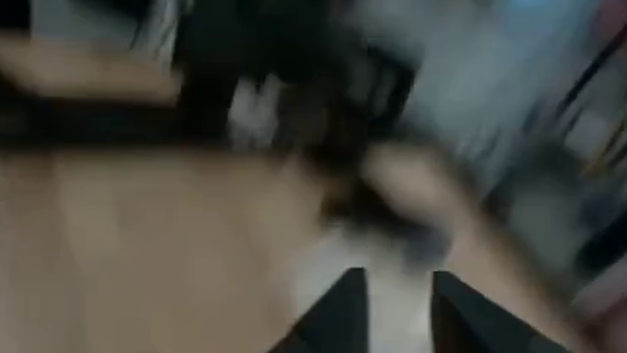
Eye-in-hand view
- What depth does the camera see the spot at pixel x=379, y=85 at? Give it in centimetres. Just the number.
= 32.4
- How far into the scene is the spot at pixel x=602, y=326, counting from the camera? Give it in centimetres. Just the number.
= 107.2
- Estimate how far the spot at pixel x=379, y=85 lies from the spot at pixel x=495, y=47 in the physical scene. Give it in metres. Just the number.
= 3.757
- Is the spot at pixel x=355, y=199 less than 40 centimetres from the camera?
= no
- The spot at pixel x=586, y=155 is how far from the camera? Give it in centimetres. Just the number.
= 265.5
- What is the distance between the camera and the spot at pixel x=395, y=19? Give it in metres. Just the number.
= 3.386
